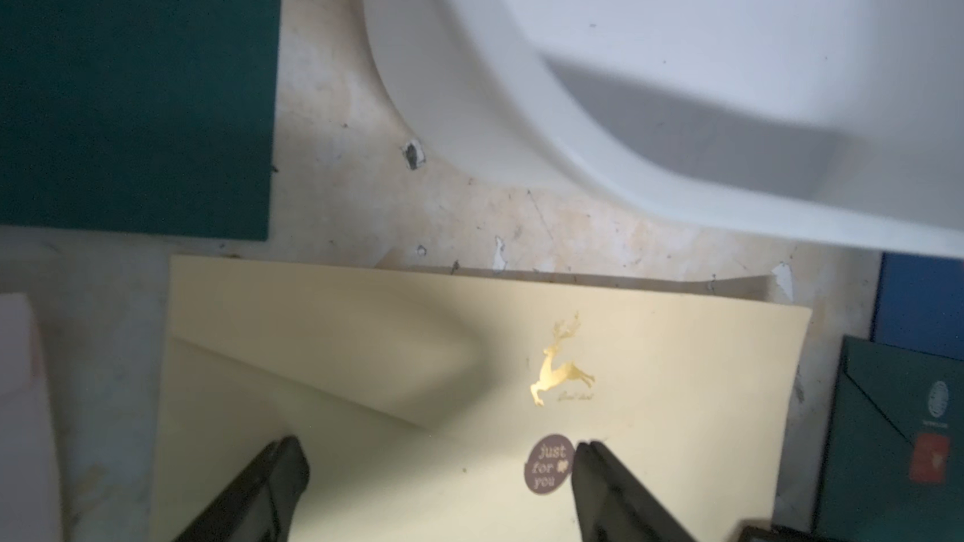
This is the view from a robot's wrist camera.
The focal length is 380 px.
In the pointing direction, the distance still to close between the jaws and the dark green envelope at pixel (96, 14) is 2.4 centimetres.
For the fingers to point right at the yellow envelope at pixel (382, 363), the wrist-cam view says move up.
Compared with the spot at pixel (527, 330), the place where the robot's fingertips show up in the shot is lower.
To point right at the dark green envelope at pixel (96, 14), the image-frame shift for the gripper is up.
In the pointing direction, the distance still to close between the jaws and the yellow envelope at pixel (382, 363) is 1.4 centimetres.
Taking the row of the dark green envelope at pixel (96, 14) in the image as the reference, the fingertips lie below it.
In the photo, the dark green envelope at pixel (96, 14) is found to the left of the gripper.
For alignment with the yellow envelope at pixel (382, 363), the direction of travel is left.
